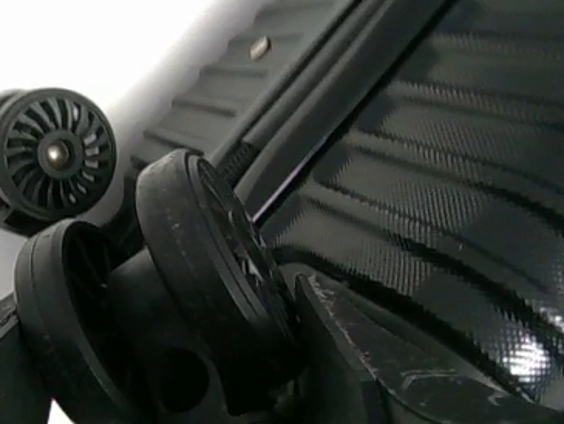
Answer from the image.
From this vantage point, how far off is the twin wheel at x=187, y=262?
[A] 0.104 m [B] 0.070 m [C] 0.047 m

A

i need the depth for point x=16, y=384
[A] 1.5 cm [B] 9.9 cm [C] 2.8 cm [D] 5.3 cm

B

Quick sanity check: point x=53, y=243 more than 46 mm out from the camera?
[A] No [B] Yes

B

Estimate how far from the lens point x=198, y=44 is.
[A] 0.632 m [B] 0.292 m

B

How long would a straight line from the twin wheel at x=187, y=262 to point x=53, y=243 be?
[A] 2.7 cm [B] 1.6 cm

A

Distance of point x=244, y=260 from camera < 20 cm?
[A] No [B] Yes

B

